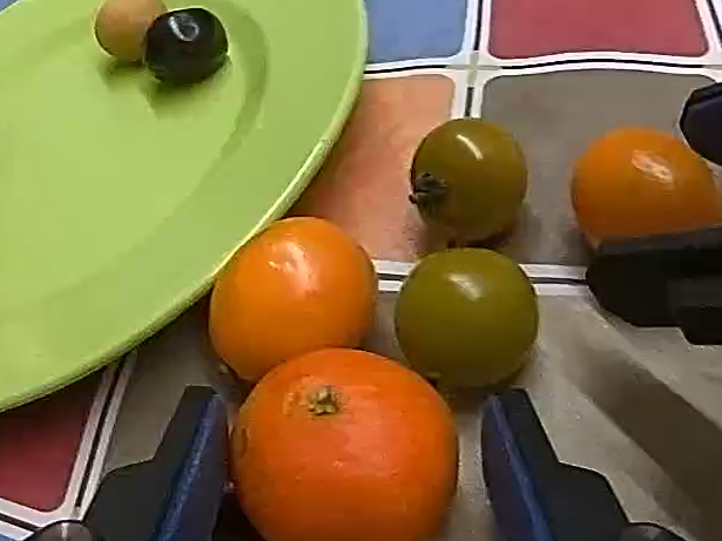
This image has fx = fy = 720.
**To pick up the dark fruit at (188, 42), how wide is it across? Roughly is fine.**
around 0.03 metres

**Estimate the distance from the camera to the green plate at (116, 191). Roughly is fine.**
around 0.21 metres

